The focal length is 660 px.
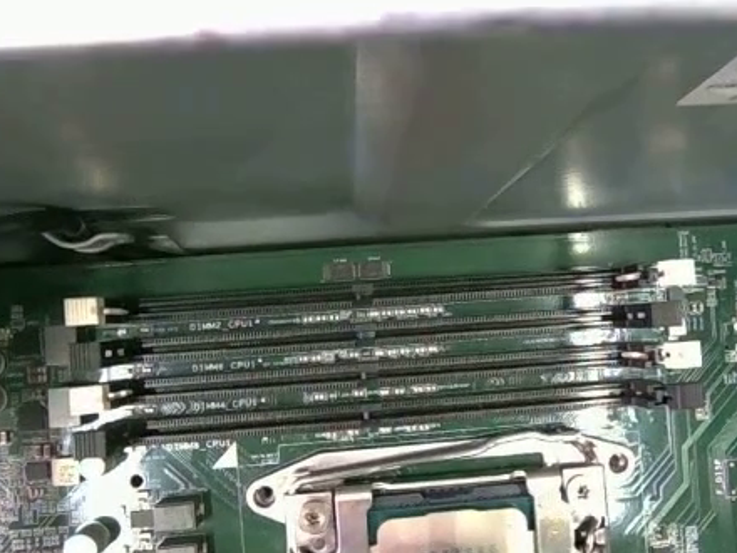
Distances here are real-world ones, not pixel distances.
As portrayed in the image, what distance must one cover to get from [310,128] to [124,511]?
125 millimetres

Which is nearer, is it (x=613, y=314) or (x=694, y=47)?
(x=694, y=47)

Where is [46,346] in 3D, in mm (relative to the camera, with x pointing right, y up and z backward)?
(-82, -18, -171)

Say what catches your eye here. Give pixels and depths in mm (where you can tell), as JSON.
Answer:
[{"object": "thin silver lever wire", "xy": [453, 451]}, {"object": "dark case wall", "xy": [376, 119], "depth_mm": 84}]

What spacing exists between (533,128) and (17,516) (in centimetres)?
15.9

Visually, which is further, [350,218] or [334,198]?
[350,218]

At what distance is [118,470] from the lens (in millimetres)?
170

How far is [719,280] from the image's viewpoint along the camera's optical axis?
0.582 feet

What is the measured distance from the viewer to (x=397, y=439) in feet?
0.559

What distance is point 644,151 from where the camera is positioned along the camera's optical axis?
103mm

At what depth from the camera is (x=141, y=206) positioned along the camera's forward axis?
5.48 inches

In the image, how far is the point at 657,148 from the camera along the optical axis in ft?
0.332

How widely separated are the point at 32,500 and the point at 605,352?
0.153 meters

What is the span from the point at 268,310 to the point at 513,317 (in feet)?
0.210

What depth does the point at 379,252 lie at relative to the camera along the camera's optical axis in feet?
0.574

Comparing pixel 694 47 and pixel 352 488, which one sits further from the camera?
pixel 352 488

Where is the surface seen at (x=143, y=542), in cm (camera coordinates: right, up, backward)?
(-5.7, -6.8, -16.8)

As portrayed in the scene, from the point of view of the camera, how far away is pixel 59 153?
0.319 ft
